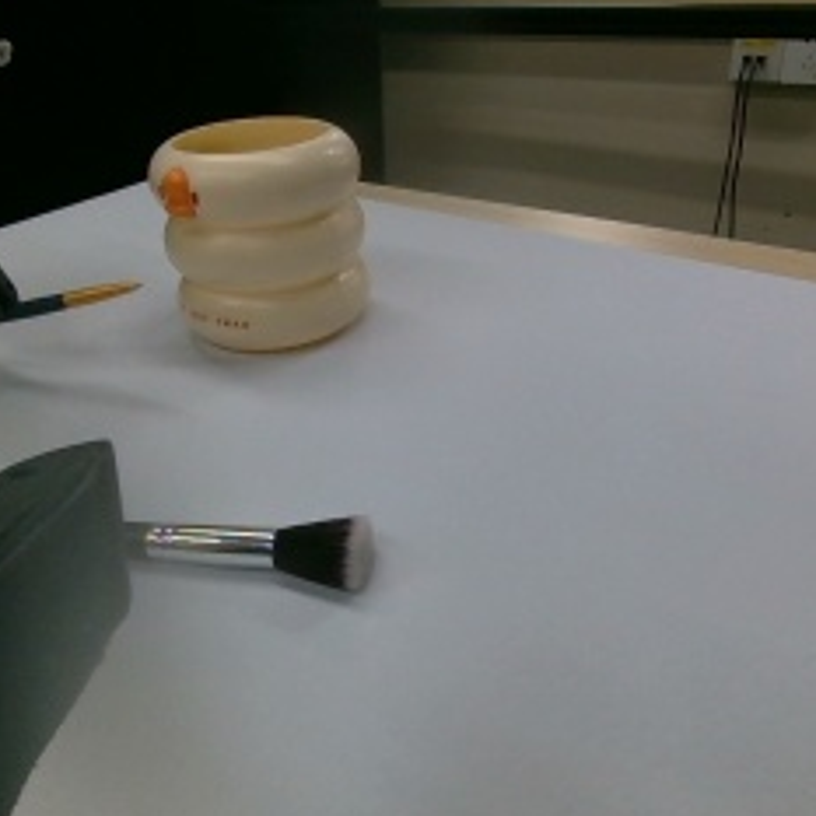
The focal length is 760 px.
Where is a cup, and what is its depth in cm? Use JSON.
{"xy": [250, 180], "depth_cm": 33.7}
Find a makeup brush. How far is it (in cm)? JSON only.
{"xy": [316, 551], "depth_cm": 24.3}
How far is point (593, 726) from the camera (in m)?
0.198
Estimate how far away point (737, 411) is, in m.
0.319
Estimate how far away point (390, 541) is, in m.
0.264
